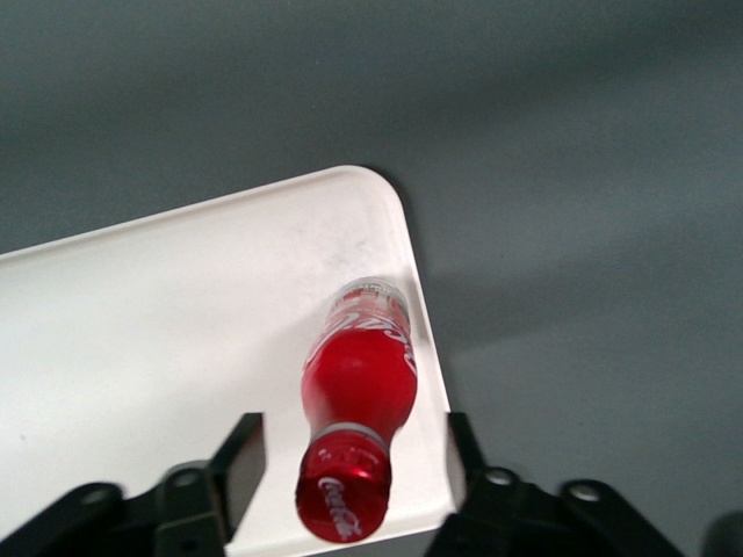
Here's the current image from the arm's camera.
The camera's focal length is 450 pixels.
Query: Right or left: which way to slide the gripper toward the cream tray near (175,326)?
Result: left
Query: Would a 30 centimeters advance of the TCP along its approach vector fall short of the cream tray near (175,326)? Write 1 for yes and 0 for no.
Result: 0
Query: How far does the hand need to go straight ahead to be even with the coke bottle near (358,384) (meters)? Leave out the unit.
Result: 0.019
